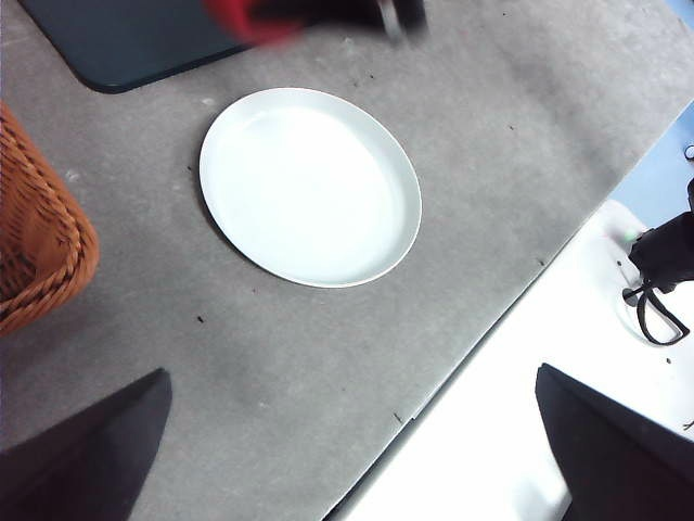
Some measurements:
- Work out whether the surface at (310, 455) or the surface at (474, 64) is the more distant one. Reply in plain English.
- Farther: the surface at (474, 64)
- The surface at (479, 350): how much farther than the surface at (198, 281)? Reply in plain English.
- Roughly 65 mm.
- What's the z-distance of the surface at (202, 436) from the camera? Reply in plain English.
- Around 314 mm.
